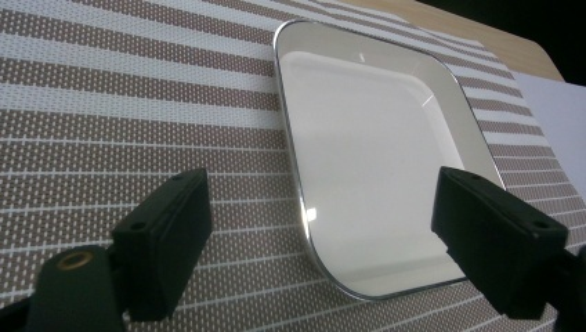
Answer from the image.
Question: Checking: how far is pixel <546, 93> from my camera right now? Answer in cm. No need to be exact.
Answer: It's about 35 centimeters away.

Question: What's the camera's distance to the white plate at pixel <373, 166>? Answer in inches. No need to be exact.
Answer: I'd say 7 inches.

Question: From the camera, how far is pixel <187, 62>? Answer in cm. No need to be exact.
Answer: Around 15 centimeters.

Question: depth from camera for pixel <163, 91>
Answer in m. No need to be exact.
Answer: About 0.13 meters.

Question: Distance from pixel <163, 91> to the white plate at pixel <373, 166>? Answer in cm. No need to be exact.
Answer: Looks like 12 centimeters.

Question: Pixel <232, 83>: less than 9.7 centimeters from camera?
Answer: No.

